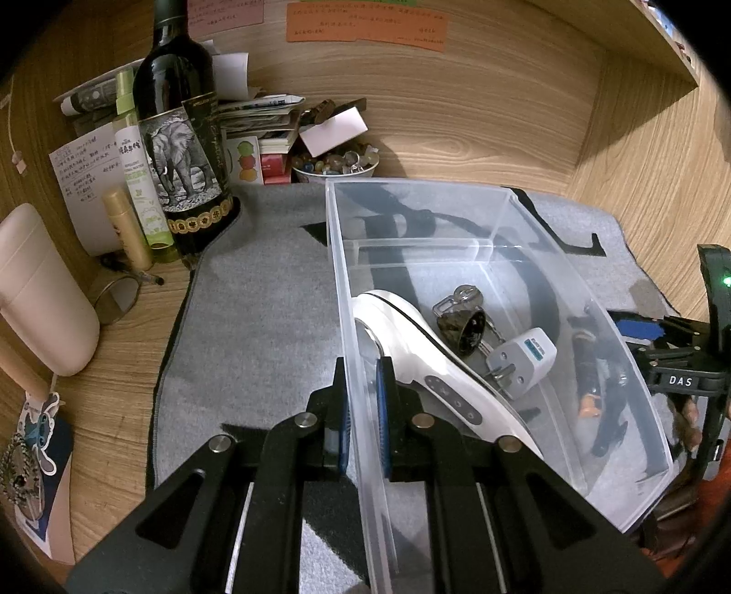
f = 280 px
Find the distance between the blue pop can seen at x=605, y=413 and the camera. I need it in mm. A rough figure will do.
The camera can't see the blue pop can from here.
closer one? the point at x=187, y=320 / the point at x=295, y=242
Should be the point at x=187, y=320.
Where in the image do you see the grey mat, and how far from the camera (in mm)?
x=256, y=329, 194 mm
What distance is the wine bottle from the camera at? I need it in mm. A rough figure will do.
Close to 150 mm.
